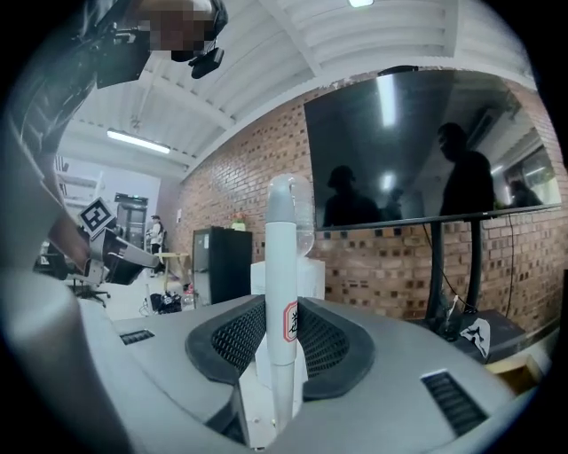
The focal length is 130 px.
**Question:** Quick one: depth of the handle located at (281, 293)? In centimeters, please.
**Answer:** From the lens, the handle located at (281, 293) is about 8.1 centimeters away.

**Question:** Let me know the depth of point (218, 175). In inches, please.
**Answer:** From the lens, point (218, 175) is about 71.3 inches away.

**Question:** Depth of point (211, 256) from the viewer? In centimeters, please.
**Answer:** The range from the camera to point (211, 256) is 90.0 centimeters.

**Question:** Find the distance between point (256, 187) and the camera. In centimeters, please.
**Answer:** Point (256, 187) has a depth from the camera of 132.5 centimeters.

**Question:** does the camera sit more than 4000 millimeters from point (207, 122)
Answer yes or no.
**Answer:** No

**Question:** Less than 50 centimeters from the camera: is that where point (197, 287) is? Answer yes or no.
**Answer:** No

